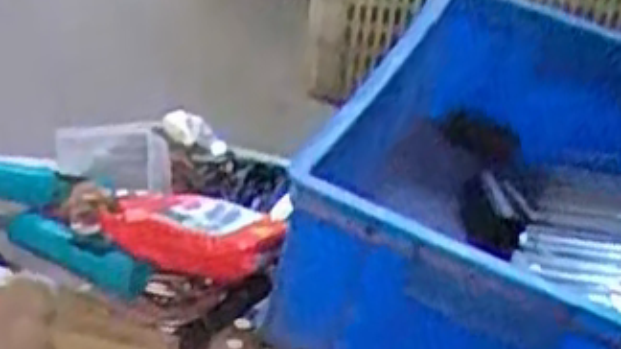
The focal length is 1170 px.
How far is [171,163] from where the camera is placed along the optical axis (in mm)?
978

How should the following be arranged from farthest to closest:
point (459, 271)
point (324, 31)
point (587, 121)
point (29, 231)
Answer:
point (324, 31) > point (587, 121) > point (29, 231) > point (459, 271)

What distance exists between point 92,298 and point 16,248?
0.068 m

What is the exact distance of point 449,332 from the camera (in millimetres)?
783

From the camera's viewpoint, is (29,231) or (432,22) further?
(432,22)

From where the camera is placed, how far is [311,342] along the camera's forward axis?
84.6 centimetres

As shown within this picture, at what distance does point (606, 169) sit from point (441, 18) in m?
0.213

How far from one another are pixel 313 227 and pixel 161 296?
0.144 metres

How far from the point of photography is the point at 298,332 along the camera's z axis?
0.845 metres

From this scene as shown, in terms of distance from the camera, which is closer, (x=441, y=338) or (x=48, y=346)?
(x=441, y=338)

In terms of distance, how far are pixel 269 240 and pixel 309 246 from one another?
0.047 metres

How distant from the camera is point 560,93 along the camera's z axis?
1064 mm

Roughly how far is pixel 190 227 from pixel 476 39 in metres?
0.333

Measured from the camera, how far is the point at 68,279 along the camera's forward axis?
872 millimetres

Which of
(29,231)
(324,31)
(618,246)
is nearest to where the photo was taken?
(29,231)

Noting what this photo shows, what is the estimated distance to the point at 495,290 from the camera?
0.743 metres

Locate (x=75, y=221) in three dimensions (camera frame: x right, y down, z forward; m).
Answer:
(-0.175, 0.035, 0.858)

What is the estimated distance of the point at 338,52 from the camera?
1664 mm

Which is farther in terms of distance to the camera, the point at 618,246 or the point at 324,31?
the point at 324,31

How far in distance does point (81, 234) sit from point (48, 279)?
50 mm

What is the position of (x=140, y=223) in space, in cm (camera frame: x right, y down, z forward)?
(-12.0, 3.4, 81.7)

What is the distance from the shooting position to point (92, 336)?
0.877 metres

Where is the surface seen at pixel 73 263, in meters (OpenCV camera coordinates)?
(-0.176, 0.066, 0.860)
